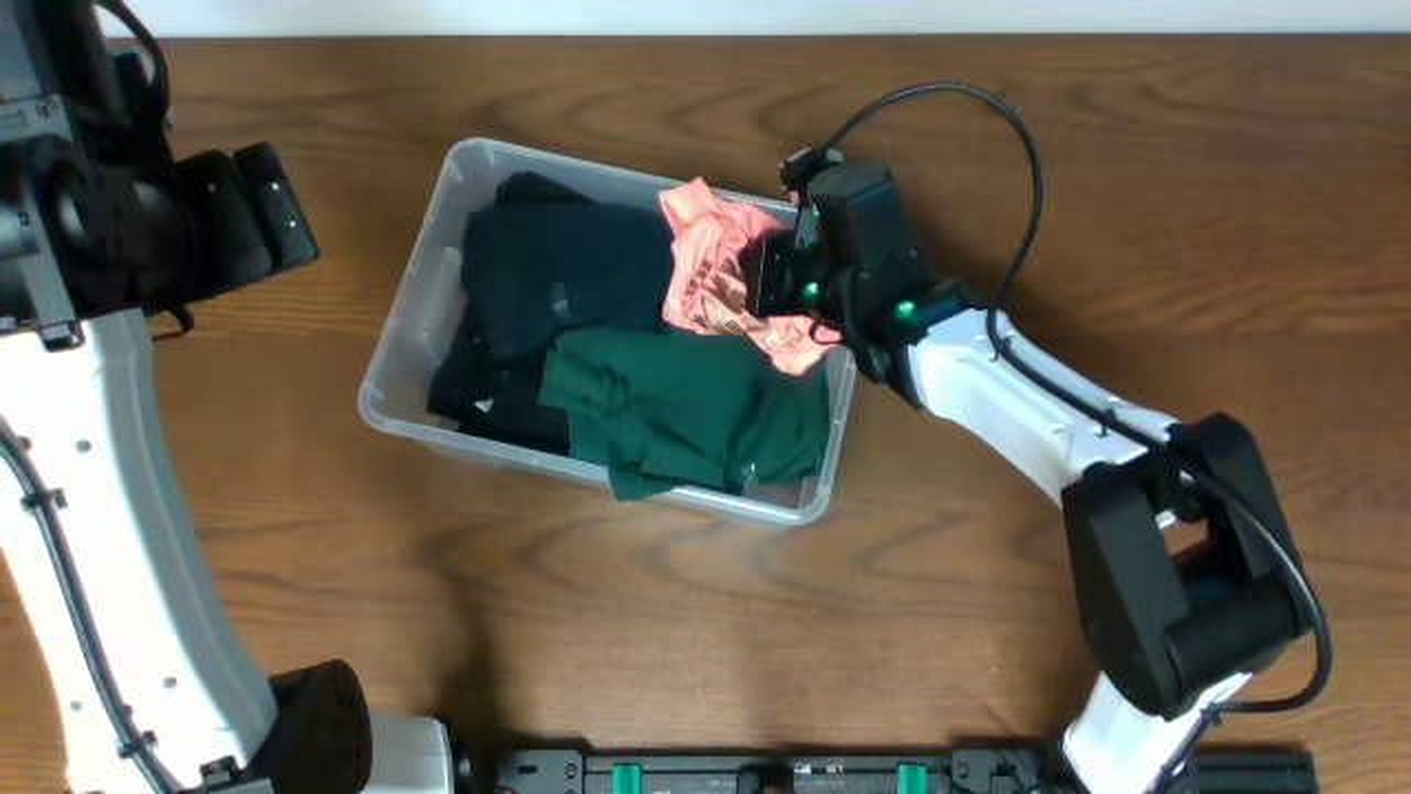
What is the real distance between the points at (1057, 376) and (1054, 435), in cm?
5.3
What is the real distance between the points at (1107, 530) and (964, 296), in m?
0.23
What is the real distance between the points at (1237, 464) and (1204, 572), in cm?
5.6
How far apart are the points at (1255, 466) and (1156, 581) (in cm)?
7.3
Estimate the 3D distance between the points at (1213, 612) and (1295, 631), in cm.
4.6
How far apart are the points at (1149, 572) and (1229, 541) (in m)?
0.07
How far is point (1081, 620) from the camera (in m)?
0.52
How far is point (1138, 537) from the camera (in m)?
0.46
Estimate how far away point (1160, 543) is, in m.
0.47
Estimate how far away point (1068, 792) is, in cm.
69.4
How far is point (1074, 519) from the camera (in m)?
0.48
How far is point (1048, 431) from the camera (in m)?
0.52
